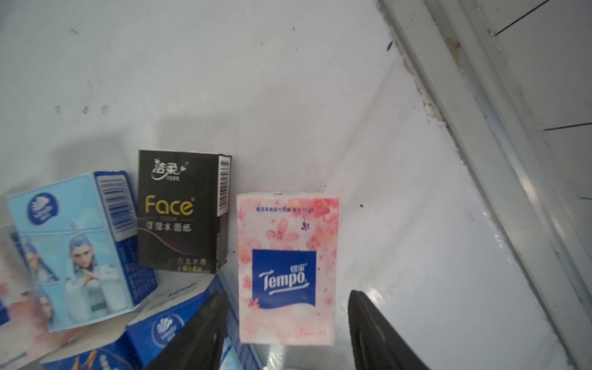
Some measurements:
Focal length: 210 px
Would light from a torch held at the black packet at 183,180 have to travel right or left across the picture to reach the pink packet at 288,224?
Right

Bucketing x into two bins where bin 0 is the right half, which does the black packet at 183,180 fall in, column 0 or column 1?
Column 1

